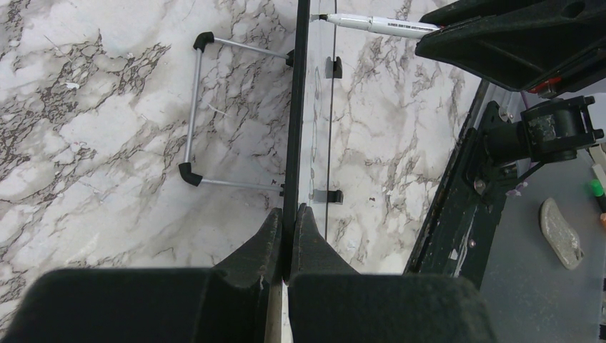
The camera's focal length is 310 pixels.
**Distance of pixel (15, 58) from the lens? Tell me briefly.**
Depth: 0.235 meters.

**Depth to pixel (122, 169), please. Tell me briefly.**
About 0.258 meters from the camera.

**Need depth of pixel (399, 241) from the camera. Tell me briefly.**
Roughly 0.406 meters from the viewpoint.

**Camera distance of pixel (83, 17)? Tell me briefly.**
0.263 meters from the camera.

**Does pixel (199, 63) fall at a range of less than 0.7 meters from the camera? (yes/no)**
Yes

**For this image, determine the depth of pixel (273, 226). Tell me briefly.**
0.113 meters.

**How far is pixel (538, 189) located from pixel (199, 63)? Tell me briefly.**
Somewhere around 0.659 meters.

